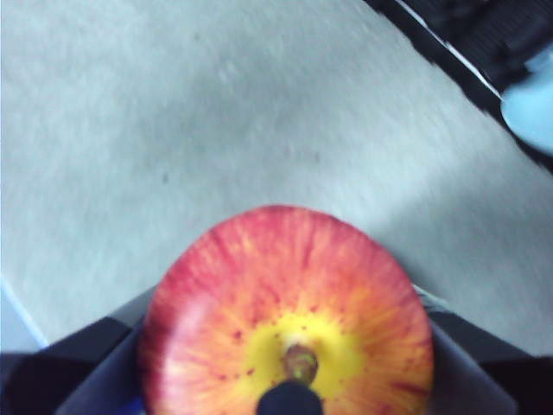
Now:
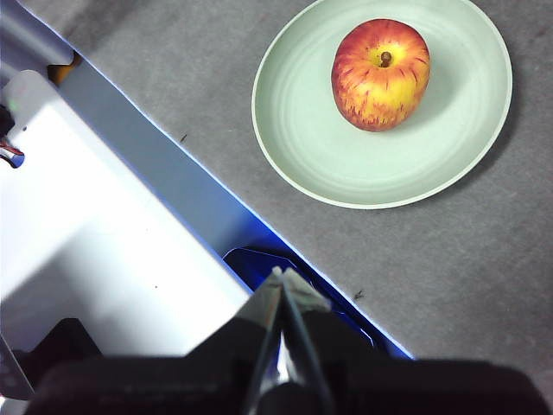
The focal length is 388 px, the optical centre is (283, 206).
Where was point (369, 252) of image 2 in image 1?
out of view
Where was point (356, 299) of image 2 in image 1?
out of view
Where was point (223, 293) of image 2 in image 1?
out of view
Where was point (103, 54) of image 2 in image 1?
out of view
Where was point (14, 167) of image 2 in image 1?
out of view
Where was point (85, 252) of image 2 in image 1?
out of view
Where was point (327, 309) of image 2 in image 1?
on the gripper
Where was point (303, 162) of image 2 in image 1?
out of view
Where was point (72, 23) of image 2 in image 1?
out of view
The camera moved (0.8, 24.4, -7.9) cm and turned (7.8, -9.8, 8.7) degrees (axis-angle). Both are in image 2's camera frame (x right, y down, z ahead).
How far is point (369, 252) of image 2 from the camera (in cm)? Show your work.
Same point in image 1: out of view, so can't triangulate
Estimated depth ≈ 30.3 cm
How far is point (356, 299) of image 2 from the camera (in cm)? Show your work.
Same point in image 1: out of view, so can't triangulate
Estimated depth ≈ 29.7 cm
